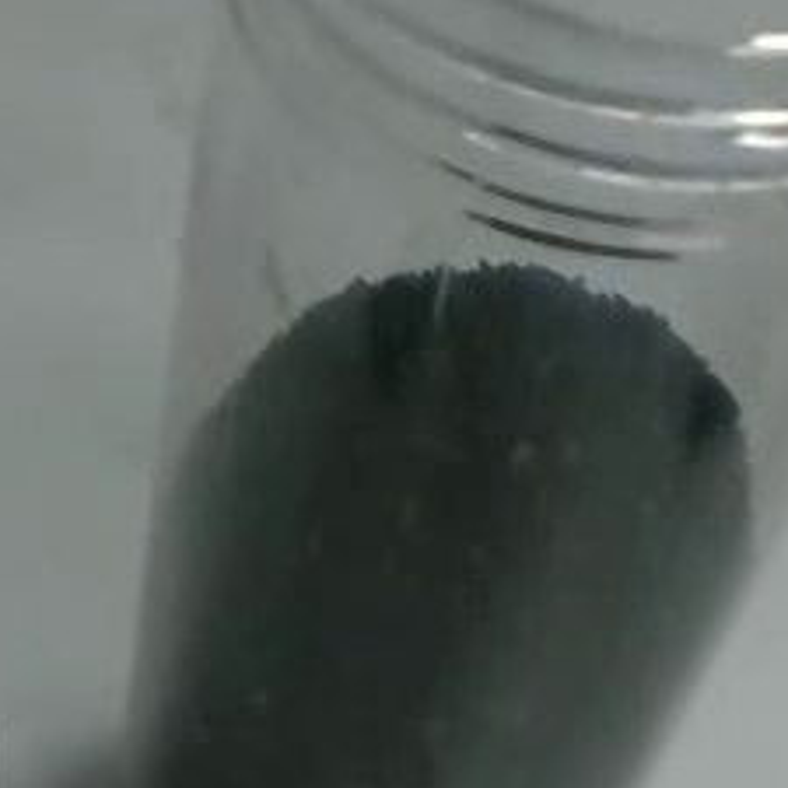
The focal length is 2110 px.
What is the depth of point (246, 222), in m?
0.183
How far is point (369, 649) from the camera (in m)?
0.205
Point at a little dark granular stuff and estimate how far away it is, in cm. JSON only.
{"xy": [443, 565], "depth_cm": 19.2}
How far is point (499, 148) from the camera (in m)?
0.157
